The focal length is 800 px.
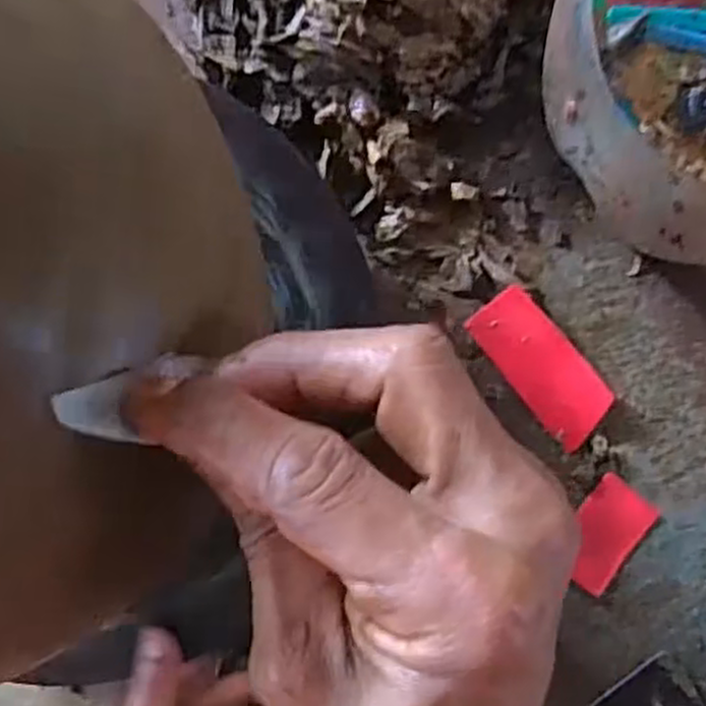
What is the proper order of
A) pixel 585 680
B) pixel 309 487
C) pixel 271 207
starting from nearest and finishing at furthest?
pixel 309 487
pixel 271 207
pixel 585 680

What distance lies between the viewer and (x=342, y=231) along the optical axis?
46.3 centimetres

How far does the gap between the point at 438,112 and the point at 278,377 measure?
37.7 cm

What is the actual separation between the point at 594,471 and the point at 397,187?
228 mm

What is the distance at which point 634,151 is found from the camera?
0.427m

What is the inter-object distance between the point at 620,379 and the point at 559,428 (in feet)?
0.180

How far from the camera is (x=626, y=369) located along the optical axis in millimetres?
535

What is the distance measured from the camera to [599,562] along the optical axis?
512mm

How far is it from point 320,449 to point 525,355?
383 millimetres

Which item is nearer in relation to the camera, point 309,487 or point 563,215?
point 309,487

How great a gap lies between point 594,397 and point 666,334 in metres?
0.071

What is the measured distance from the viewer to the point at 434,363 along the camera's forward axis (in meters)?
0.179

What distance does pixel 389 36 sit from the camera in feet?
1.679

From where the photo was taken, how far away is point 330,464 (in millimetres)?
163

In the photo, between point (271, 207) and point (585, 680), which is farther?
point (585, 680)

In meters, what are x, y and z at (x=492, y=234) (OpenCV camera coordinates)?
(0.094, -0.076, 0.543)

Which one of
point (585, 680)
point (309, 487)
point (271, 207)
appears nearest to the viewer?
point (309, 487)

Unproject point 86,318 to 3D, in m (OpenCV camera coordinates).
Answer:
(-0.063, -0.007, 0.193)

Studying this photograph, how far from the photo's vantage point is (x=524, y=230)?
0.544 metres

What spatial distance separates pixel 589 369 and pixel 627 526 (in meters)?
0.107

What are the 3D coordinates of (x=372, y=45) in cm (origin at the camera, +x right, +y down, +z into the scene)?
(1.3, -18.4, 51.1)

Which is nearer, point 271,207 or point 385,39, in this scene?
point 271,207

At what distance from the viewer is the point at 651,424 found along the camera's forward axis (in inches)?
20.84
